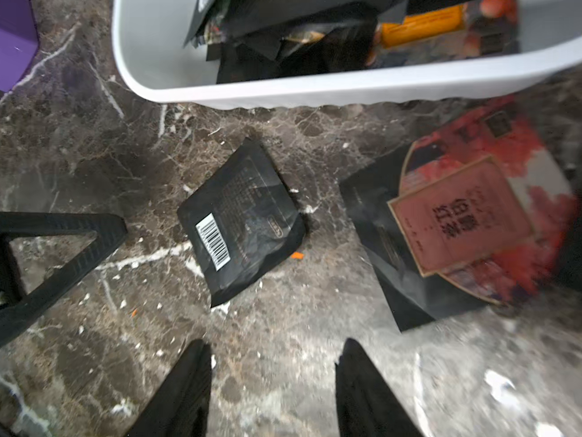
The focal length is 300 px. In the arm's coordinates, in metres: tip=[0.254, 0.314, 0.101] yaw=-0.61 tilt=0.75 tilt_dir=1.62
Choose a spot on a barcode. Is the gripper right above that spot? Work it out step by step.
Barcode: pixel (206, 227)
Going straight down, the gripper lands at: (348, 289)
Error right in the image ≈ -0.103 m
Error up in the image ≈ 0.030 m
Image right, in the arm's axes = (cos(yaw), sin(yaw)) = (cos(-0.61), sin(-0.61)) = (0.820, -0.573)
Image up, in the arm's axes = (-sin(yaw), cos(yaw)) = (0.573, 0.820)
Move = error right × image right + error up × image up = -0.103 × (0.820, -0.573) + 0.030 × (0.573, 0.820) = (-0.067, 0.084) m
New position = tip + move = (0.254, 0.314) + (-0.067, 0.084) = (0.187, 0.398) m
Distance to move = √((-0.067)² + 0.084²) = 0.107 m
Lined up (within 0.02 m)? 0.107 ≥ 0.02, so no
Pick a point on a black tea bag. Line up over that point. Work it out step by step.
Black tea bag: pixel (239, 218)
Going straight down, the gripper lands at: (348, 289)
Error right in the image ≈ -0.072 m
Error up in the image ≈ 0.037 m
Image right, in the arm's axes = (cos(yaw), sin(yaw)) = (cos(-0.61), sin(-0.61)) = (0.820, -0.573)
Image up, in the arm's axes = (-sin(yaw), cos(yaw)) = (0.573, 0.820)
Move = error right × image right + error up × image up = -0.072 × (0.820, -0.573) + 0.037 × (0.573, 0.820) = (-0.038, 0.072) m
New position = tip + move = (0.254, 0.314) + (-0.038, 0.072) = (0.216, 0.386) m
Distance to move = √((-0.038)² + 0.072²) = 0.081 m
Lined up before moving (within 0.02 m)? 0.081 ≥ 0.02, so no
